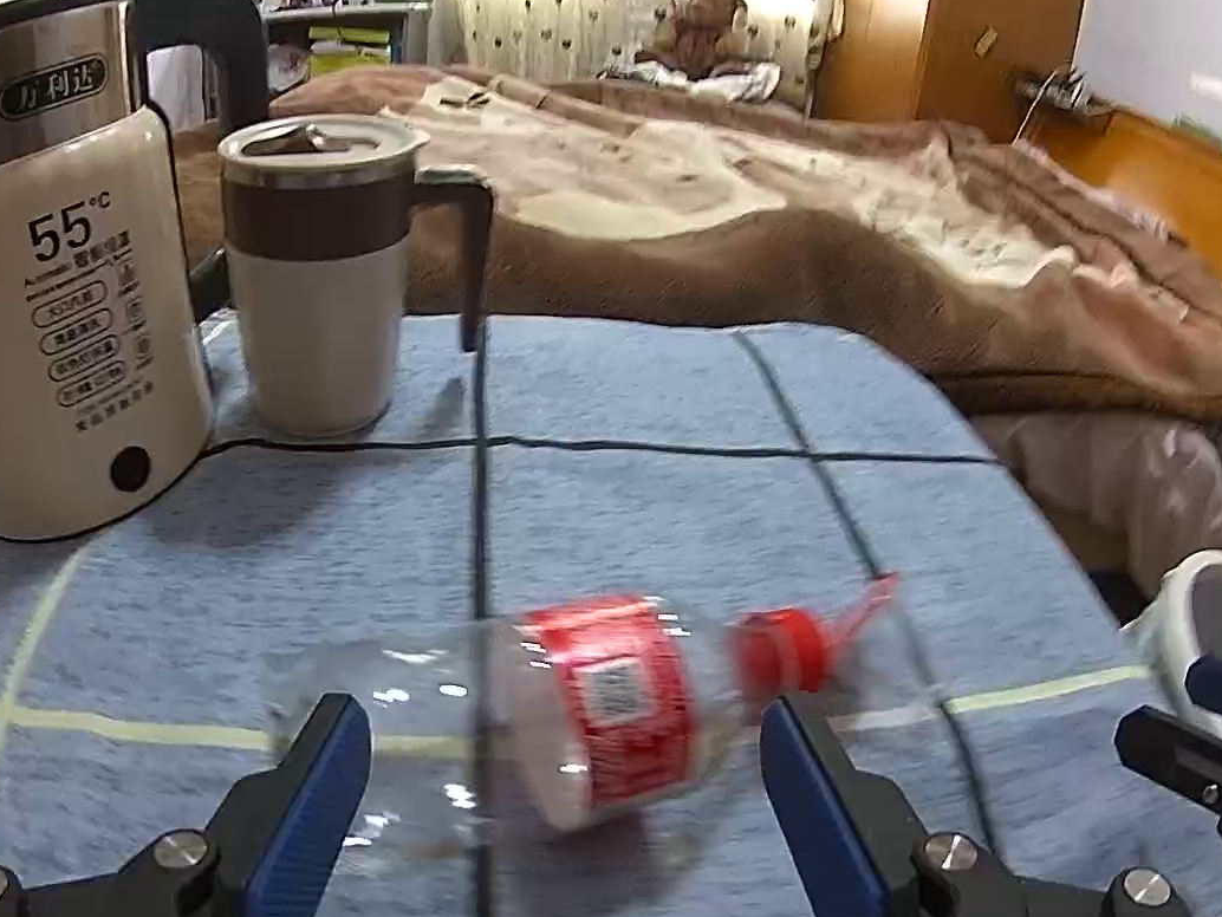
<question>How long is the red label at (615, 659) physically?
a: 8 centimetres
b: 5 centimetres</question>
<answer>b</answer>
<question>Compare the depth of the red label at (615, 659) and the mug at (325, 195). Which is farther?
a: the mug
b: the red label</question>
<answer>a</answer>
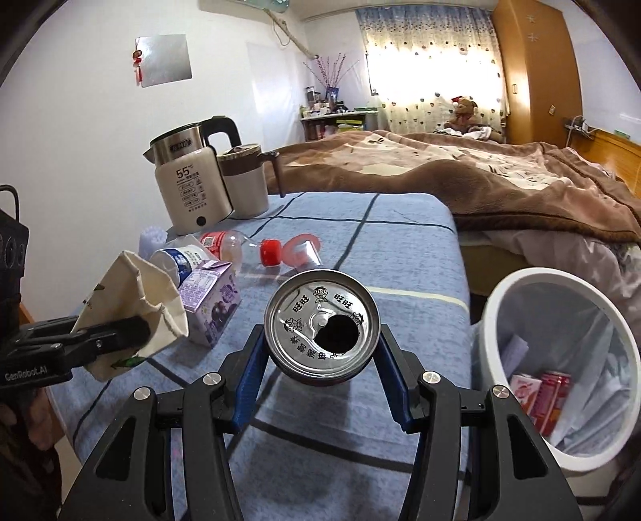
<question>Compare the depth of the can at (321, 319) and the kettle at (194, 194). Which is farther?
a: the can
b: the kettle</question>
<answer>b</answer>
